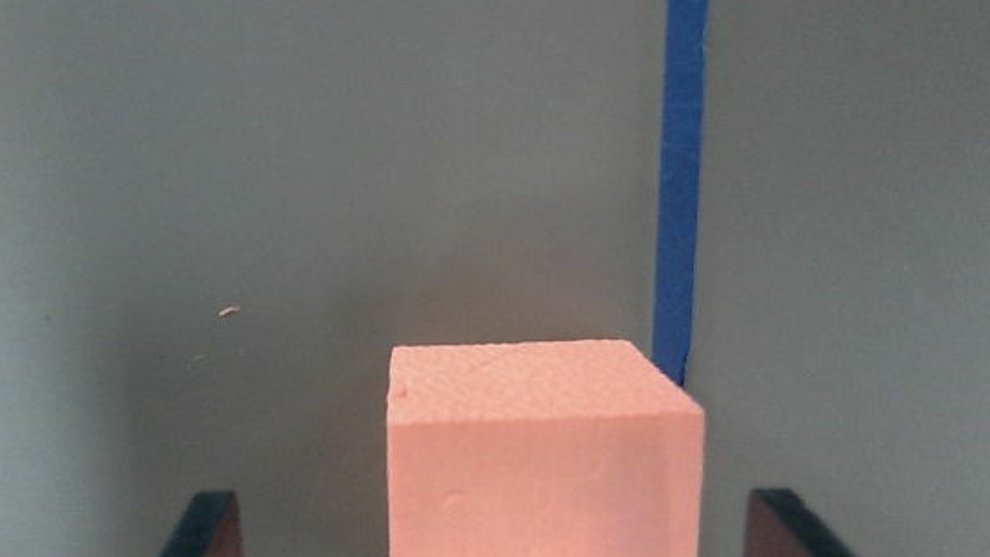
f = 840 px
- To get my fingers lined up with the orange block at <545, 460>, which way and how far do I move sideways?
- 1.0 centimeters right
